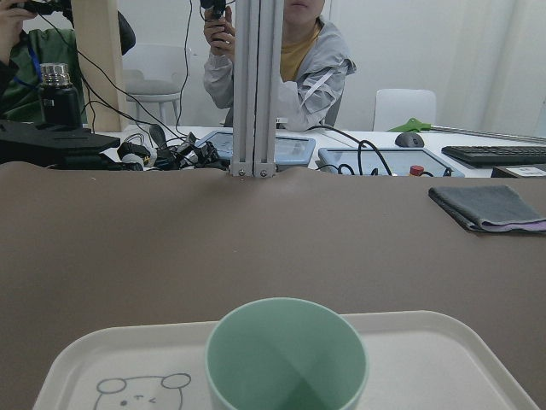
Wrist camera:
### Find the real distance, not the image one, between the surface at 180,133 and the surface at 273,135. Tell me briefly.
Approximately 69.0 centimetres.

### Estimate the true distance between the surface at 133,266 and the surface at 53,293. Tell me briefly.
Around 7.1 centimetres, point to point.

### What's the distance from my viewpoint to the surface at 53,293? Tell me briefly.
Estimated at 33.9 centimetres.

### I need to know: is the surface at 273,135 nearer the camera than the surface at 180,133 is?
yes

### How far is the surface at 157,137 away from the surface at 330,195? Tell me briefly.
I get 55.0 centimetres.

